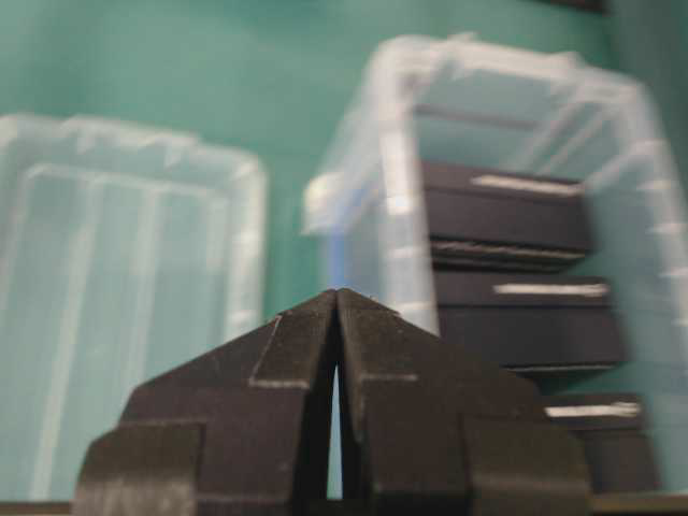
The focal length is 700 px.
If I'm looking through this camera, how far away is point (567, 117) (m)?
0.482
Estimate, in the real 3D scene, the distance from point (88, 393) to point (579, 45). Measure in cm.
59.3
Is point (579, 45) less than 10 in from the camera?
No.
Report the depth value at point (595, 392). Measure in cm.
44.8
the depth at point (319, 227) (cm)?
51.2
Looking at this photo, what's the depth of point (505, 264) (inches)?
17.9
